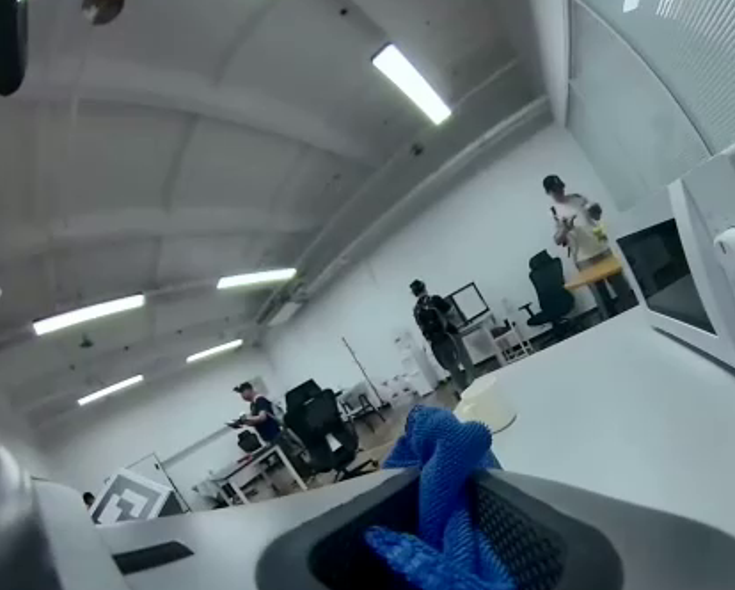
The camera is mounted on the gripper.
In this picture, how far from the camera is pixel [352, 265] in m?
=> Approximately 4.69 meters
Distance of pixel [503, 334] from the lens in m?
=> Approximately 2.83 meters
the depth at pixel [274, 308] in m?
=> Approximately 5.26 meters
